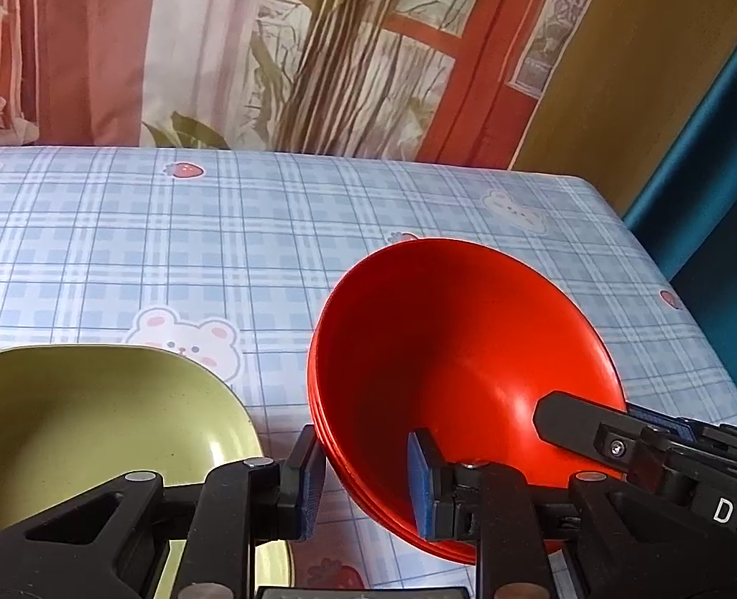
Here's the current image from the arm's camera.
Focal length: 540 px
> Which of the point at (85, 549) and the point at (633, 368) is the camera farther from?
point at (633, 368)
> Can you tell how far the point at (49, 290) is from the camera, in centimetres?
28.2
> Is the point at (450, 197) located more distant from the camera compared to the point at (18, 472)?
yes
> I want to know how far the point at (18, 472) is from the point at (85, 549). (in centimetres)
16.9
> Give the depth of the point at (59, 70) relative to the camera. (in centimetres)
41.4
